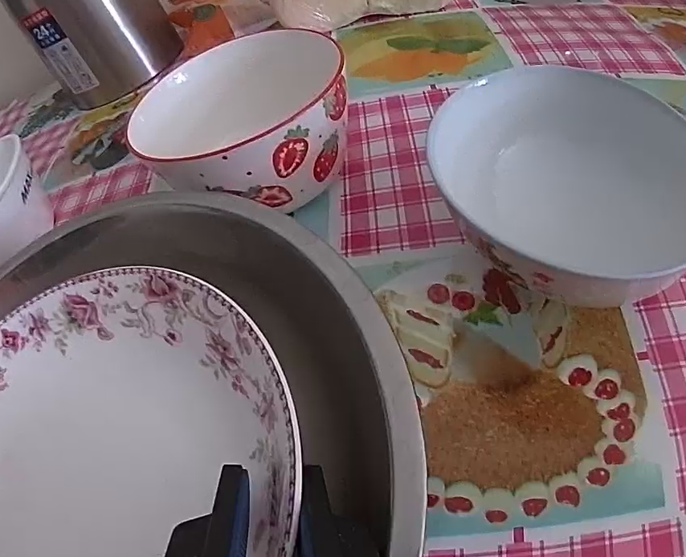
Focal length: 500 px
| line length the pale blue bowl near (573, 184) to the strawberry bowl near (245, 121) (centimeters) | 18 |
| the strawberry bowl near (245, 121) depth value (centimeters) | 28 |
| proximity winner the pale blue bowl near (573, 184) vs the large steel pan near (349, 346) | large steel pan |
| pixel (604, 13) distance to camera (centimeters) | 32 |
| point-to-point distance the large steel pan near (349, 346)–pixel (418, 35) (centimeters) | 29 |
| pixel (418, 35) camera range (centimeters) | 33 |
| pixel (183, 215) range from camera (centimeters) | 17 |
